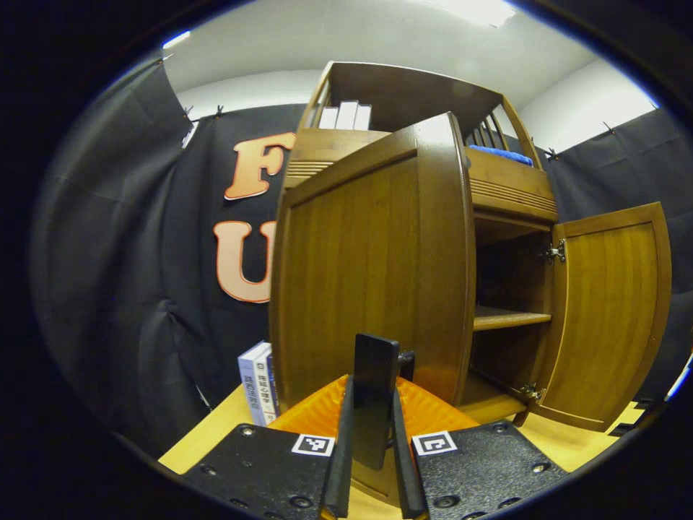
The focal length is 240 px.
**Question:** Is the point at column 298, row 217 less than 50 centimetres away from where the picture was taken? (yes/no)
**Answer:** Yes.

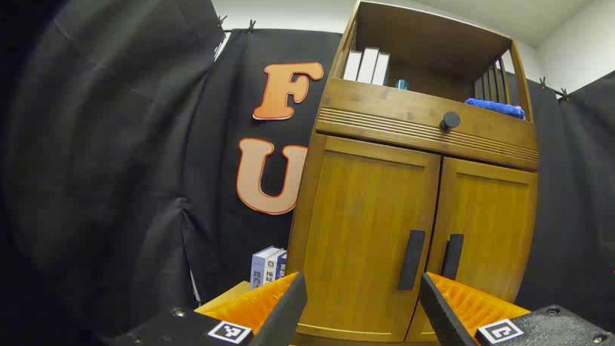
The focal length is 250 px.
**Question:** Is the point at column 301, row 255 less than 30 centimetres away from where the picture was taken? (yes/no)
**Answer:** No.

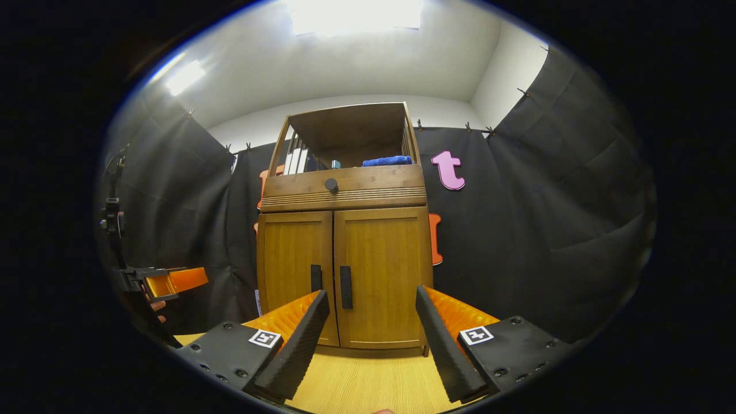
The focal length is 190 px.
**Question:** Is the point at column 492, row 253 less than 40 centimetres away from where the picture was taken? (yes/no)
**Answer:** No.

